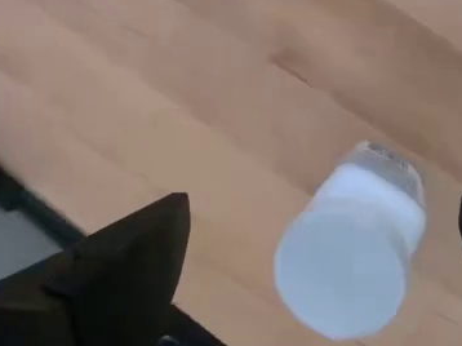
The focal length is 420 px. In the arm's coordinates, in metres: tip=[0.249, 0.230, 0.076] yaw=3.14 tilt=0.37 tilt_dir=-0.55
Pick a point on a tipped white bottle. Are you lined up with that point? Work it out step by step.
Tipped white bottle: at (347, 243)
Going straight down, the gripper lands at: (349, 180)
Error right in the picture ~ 0.004 m
Error up in the picture ~ -0.013 m
Picture right, in the arm's axes = (cos(yaw), sin(yaw)) = (cos(3.14), sin(3.14)) = (-1.000, 0.002)
Picture up, in the arm's axes = (-sin(yaw), cos(yaw)) = (-0.002, -1.000)
Move = error right * picture right + error up * picture up = 0.004 * (-1.000, 0.002) + (-0.013) * (-0.002, -1.000) = (-0.004, 0.013) m
New position = tip + move = (0.249, 0.230) + (-0.004, 0.013) = (0.245, 0.243) m
Length of the move = sqrt((-0.004)**2 + 0.013**2) = 0.014 m
Lined up (within 0.02 m)? 0.014 < 0.02, so yes
